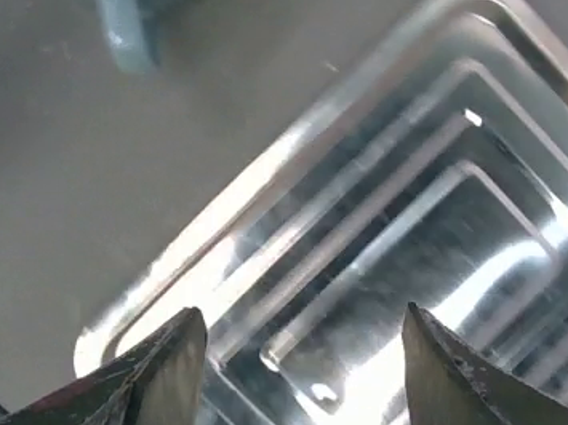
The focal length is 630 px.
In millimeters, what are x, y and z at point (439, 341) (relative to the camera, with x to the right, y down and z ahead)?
(29, 24, 116)

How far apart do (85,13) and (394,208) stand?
0.22m

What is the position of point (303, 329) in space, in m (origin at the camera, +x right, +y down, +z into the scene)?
(0.012, 0.072, 0.382)

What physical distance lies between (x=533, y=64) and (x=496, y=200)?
8.6 centimetres

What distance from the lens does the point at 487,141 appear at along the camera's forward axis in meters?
0.38

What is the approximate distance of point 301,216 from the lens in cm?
38.0

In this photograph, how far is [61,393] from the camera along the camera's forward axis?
92 mm

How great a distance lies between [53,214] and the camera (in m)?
0.38

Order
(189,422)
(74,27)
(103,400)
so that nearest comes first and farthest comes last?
(103,400), (189,422), (74,27)

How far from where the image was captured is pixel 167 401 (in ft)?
0.35

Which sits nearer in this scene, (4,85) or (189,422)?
(189,422)

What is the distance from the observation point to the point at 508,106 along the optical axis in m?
0.38

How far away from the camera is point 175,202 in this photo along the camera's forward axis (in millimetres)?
379

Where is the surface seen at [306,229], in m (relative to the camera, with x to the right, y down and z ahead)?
(0.014, 0.010, 0.380)

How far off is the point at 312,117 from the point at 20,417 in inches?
12.17

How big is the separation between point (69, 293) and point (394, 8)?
0.26 m

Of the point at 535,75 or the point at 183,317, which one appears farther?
the point at 535,75

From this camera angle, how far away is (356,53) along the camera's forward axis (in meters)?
0.38

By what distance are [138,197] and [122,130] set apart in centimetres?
4.1

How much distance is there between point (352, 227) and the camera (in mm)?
380

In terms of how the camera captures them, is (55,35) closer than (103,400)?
No

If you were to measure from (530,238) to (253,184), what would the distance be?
17.5 cm

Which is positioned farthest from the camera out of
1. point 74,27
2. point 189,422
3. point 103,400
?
point 74,27
